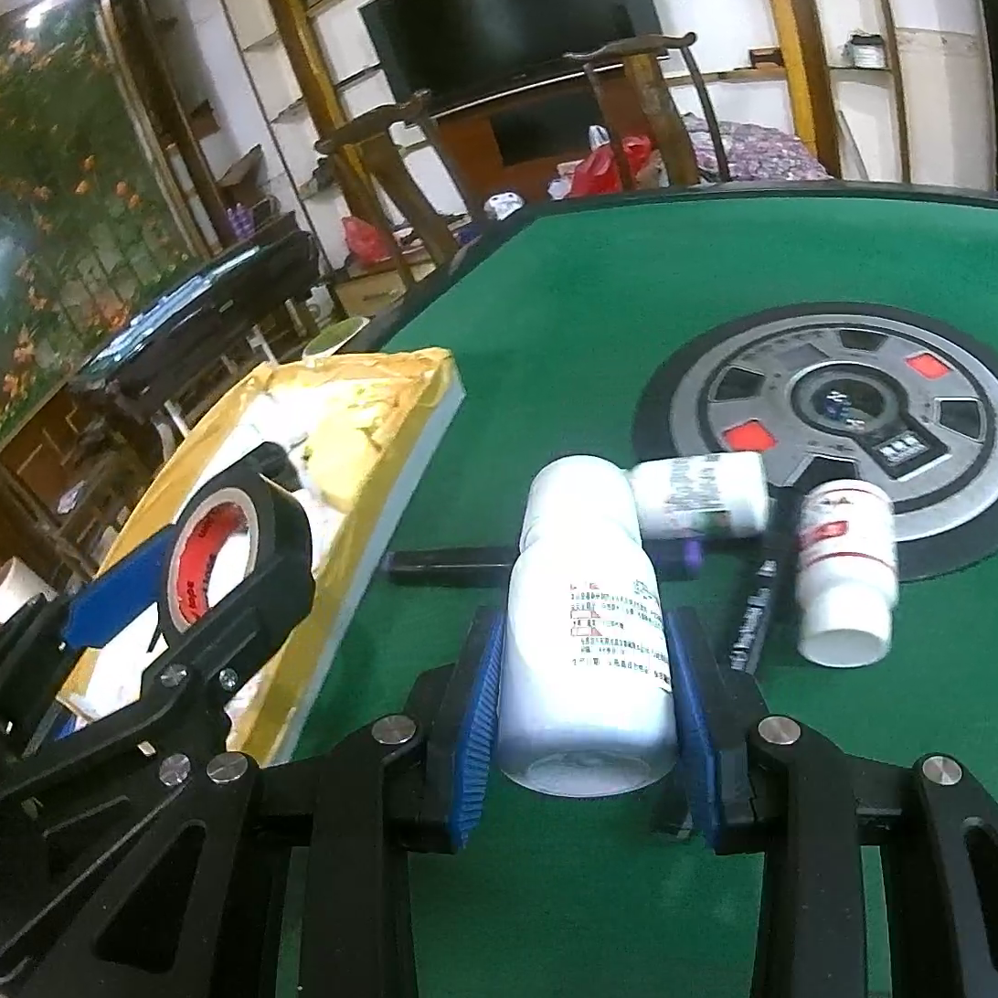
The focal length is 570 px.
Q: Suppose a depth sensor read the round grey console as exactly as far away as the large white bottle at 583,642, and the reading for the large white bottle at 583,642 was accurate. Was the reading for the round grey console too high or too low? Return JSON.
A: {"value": "too low"}
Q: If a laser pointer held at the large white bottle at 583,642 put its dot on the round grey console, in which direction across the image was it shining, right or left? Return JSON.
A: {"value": "right"}
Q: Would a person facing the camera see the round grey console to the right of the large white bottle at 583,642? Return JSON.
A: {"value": "no"}
